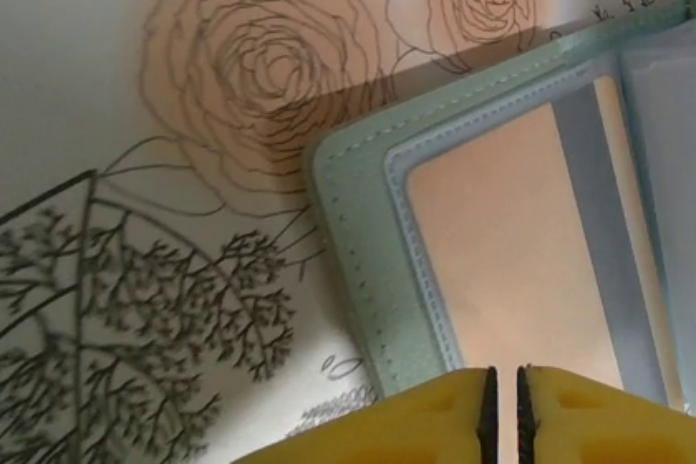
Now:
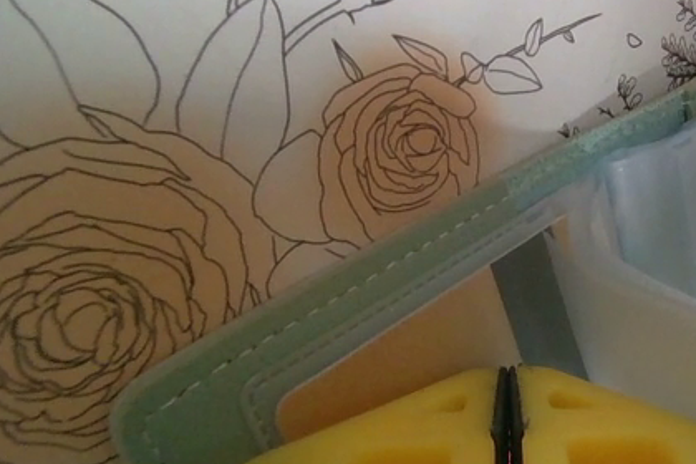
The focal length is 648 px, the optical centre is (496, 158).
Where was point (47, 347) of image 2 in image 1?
[258, 79]
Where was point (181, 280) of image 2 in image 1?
[339, 55]
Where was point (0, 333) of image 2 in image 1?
[233, 61]
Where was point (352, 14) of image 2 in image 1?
out of view
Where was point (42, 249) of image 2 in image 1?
[259, 9]
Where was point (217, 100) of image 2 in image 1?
out of view
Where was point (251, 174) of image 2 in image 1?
out of view
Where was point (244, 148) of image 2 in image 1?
out of view
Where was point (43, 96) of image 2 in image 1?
out of view
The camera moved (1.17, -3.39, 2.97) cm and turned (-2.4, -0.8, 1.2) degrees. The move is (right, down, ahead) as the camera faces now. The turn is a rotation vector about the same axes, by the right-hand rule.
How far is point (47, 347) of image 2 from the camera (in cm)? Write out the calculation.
Match in image 1: (258, 79)
Lens distortion: small
With the camera's turn undone = (258, 79) rotated by (2.4, 0.8, -1.2) degrees = (265, 57)
Parallax in y = 57 - 347 = -290 px
Pixels from centre = 57 - 158 = -101 px
Depth = (focal length * move down - pixels from centre * move ahead) / parallax = (648 * (-3.39) - (-101) * 2.97) / (-290) = (-2196.72 - (-299.97)) / (-290) = -1896.75 / (-290) = 6.5 cm
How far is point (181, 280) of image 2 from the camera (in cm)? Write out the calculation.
Match in image 1: (339, 55)
Lens distortion: small
With the camera's turn undone = (339, 55) rotated by (2.4, 0.8, -1.2) degrees = (345, 31)
Parallax in y = 31 - 280 = -249 px
Pixels from centre = 31 - 158 = -127 px
Depth = (focal length * move down - pixels from centre * move ahead) / parallax = (648 * (-3.39) - (-127) * 2.97) / (-249) = (-2196.72 - (-377.19)) / (-249) = -1819.53 / (-249) = 7.3 cm
